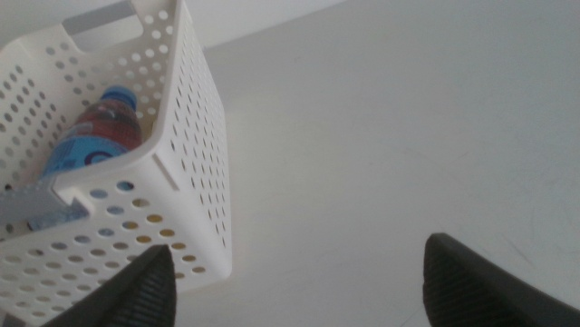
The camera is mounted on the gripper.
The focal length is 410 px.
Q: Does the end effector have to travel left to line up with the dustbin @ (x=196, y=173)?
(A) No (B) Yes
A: B
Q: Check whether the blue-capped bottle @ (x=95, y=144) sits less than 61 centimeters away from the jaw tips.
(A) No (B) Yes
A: B
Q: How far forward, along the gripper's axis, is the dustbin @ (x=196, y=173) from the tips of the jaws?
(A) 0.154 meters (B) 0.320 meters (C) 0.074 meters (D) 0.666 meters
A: A
